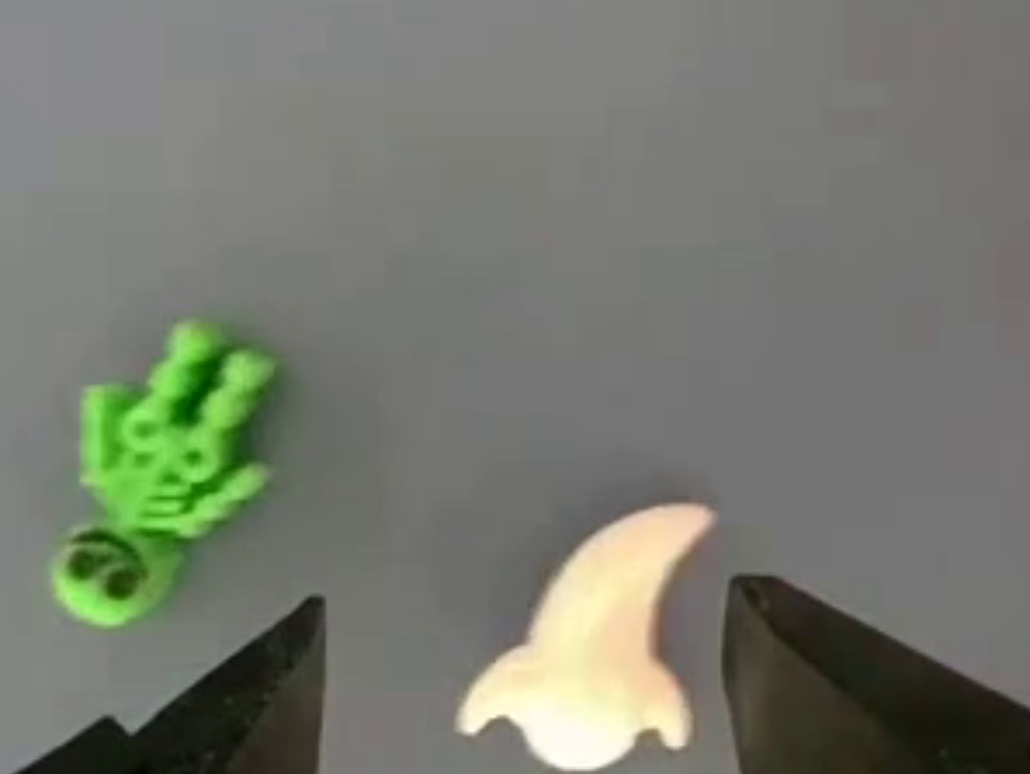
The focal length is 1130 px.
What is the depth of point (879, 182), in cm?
12.0
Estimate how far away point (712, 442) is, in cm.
12.5
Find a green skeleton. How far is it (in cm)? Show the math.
Location: (171, 480)
Edges: (144, 613), (196, 326)
Span in pixels = √((196 - 144)² + (613 - 326)²) = 292 px
Real span ≈ 3.2 cm
Distance from the camera = focal length · real span / span in pixels = 1130 · 3.2 / 292 = 12.4 cm
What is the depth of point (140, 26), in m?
0.124
